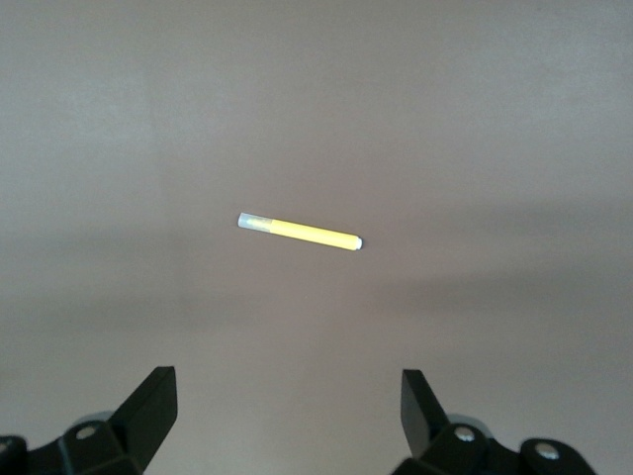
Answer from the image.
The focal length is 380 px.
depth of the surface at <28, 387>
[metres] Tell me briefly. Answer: Along the camera's viewing axis, the surface at <28, 387> is 0.481 m out.
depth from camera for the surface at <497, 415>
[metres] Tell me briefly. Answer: From where the picture was taken, the surface at <497, 415> is about 0.459 m away.
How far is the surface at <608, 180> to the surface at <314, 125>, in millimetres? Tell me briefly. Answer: The Euclidean distance from the surface at <608, 180> to the surface at <314, 125> measures 307 mm.
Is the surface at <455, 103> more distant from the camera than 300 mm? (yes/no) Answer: yes
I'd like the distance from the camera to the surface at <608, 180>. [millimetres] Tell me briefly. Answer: Looking through the camera, the surface at <608, 180> is about 388 mm away.
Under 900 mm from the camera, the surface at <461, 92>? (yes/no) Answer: yes
